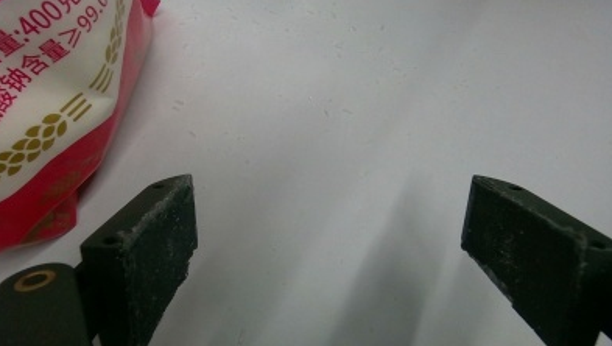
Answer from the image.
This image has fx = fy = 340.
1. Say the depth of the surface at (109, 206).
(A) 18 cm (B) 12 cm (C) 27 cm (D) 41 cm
B
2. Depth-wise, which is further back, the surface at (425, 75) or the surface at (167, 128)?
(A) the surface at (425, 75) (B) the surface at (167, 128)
A
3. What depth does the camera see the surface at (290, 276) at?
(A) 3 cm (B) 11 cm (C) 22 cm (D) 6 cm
B
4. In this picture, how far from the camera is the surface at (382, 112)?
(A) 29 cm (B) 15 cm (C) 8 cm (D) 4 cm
B
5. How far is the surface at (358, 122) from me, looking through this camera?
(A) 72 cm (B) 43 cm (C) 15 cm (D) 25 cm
C
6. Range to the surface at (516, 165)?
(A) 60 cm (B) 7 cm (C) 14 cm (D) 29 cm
C
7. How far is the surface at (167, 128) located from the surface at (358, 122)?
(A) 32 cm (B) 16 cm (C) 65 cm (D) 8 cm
D
